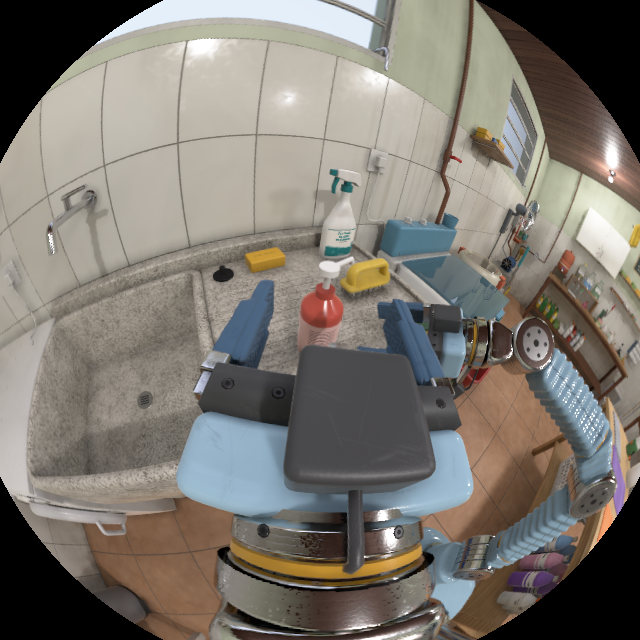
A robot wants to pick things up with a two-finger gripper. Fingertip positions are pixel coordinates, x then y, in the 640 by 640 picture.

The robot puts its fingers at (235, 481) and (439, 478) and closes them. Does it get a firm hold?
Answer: Yes

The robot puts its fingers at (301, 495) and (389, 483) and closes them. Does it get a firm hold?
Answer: No

